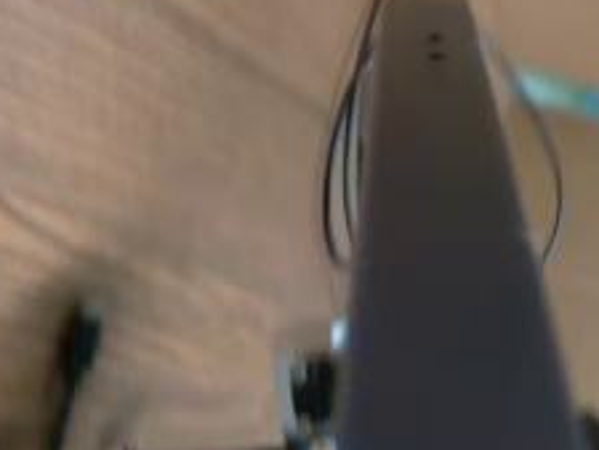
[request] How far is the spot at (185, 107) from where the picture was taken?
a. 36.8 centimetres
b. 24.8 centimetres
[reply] a
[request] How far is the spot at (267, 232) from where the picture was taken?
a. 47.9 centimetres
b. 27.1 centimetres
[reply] a
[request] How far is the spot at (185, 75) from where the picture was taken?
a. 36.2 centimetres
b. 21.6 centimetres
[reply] a
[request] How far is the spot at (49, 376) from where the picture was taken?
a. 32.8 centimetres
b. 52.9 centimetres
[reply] a
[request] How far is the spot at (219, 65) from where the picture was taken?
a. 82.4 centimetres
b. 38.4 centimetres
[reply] b
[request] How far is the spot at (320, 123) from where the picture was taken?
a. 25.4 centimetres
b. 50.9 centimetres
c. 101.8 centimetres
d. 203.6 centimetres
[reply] b
